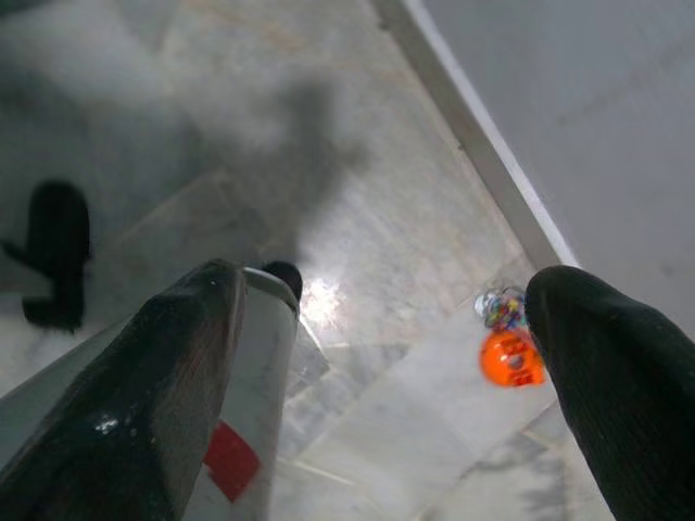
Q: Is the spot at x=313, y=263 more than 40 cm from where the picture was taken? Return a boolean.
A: True
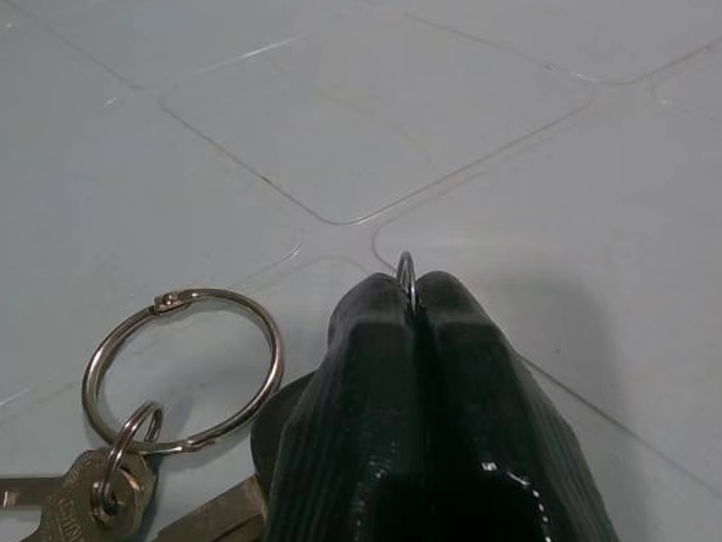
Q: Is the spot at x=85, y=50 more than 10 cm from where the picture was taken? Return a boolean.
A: True
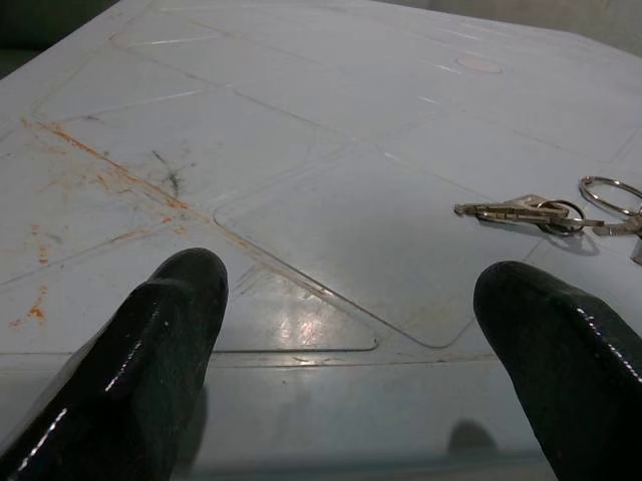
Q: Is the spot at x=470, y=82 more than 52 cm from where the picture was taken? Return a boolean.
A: False
